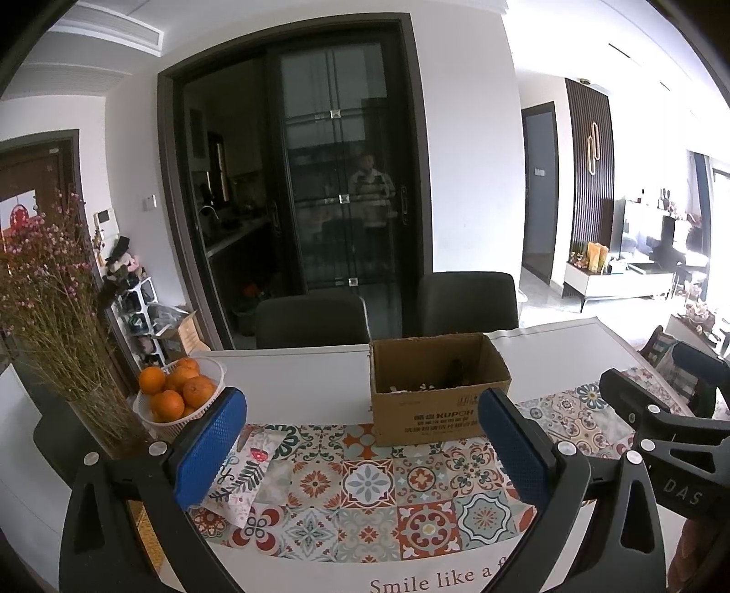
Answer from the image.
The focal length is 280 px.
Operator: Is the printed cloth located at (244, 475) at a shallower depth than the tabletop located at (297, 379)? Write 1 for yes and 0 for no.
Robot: 1
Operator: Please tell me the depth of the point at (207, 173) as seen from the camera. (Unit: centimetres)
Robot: 272.5 cm.
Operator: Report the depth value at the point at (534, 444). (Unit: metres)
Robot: 0.069 m.
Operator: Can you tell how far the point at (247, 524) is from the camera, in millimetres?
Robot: 341 mm.
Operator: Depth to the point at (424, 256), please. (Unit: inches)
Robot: 60.4 in.
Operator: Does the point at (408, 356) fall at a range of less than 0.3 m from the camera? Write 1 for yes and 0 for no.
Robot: 0
